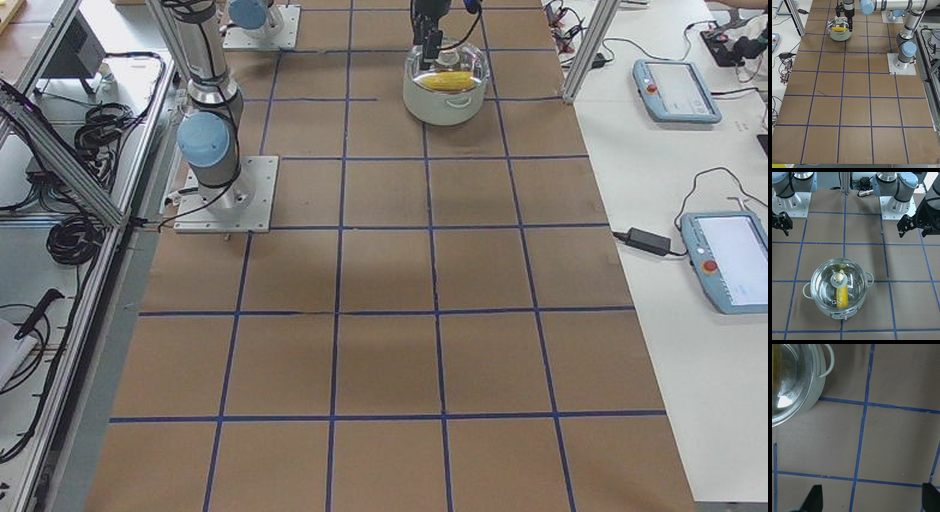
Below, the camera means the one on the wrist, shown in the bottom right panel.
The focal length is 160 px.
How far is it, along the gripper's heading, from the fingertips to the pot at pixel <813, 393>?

About 20.2 centimeters.

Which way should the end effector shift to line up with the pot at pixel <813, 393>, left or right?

Left.

